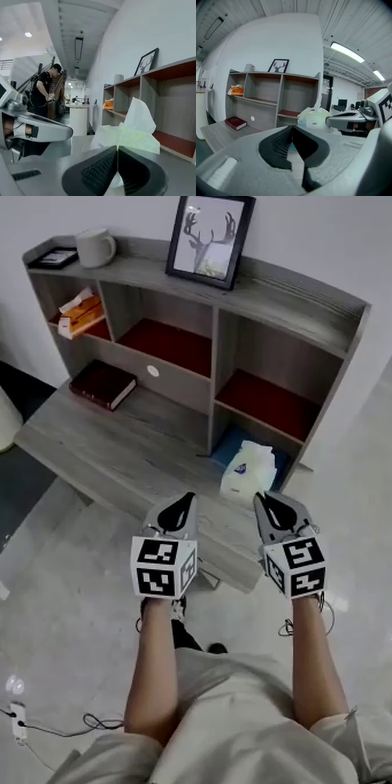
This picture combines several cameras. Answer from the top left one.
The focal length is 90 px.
### Estimate how far from the lens the pack at (124, 131) is.
(A) 114 millimetres
(B) 215 millimetres
(C) 403 millimetres
(A) 114 millimetres

### Compute the depth of pixel (126, 35) in camera coordinates.
(A) 801 millimetres
(B) 1658 millimetres
(A) 801 millimetres

### Distance from the pack at (124, 131) to pixel (88, 93)?
(A) 3019 millimetres
(B) 2046 millimetres
(C) 1386 millimetres
(B) 2046 millimetres

### From where this photo was taken, how far away is pixel (93, 107)?
(A) 2247 millimetres
(B) 3793 millimetres
(A) 2247 millimetres

### Give me the depth of pixel (179, 109).
(A) 502 millimetres
(B) 257 millimetres
(B) 257 millimetres

### how far is pixel (116, 147) from pixel (80, 123) in real life
(A) 2799 millimetres
(B) 1394 millimetres
(B) 1394 millimetres

### How far is pixel (88, 93) from me, looking through this camera?
(A) 2136 millimetres
(B) 3719 millimetres
(A) 2136 millimetres

### Pixel (116, 147) is how far from the camera?
(A) 38 millimetres
(B) 98 millimetres
(C) 61 millimetres
(B) 98 millimetres

